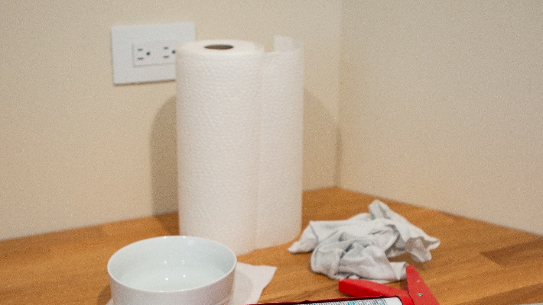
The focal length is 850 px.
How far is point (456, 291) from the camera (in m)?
1.049
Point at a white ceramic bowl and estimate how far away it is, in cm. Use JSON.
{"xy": [170, 281], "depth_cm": 101.3}
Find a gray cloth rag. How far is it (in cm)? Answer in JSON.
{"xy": [364, 245], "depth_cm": 108.6}
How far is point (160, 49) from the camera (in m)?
1.196
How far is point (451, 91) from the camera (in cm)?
123.0
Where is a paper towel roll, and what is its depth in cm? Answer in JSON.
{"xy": [240, 141], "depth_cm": 108.6}
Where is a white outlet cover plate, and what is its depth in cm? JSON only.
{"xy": [145, 36], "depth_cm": 118.2}
